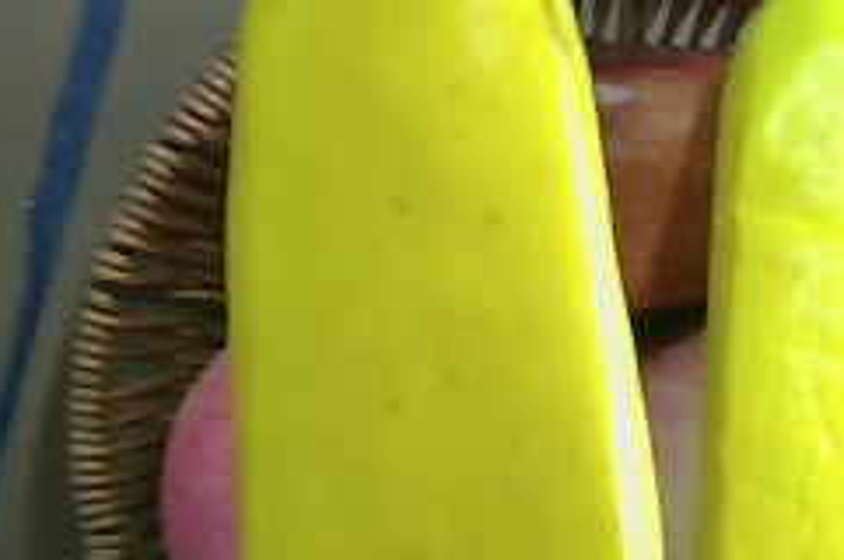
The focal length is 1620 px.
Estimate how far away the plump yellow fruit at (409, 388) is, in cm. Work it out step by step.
Physical size ~ 3.5 cm
Opposite edges: (238, 395), (634, 380)
Size in the image = sqrt((634 - 238)**2 + (395 - 380)**2) = 396 px
Depth = focal length * physical size / size in the image = 1620 * 3.5 / 396 = 14.3 cm
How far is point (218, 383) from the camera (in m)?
0.32
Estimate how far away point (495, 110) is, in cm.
14.3
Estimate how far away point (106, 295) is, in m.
0.34
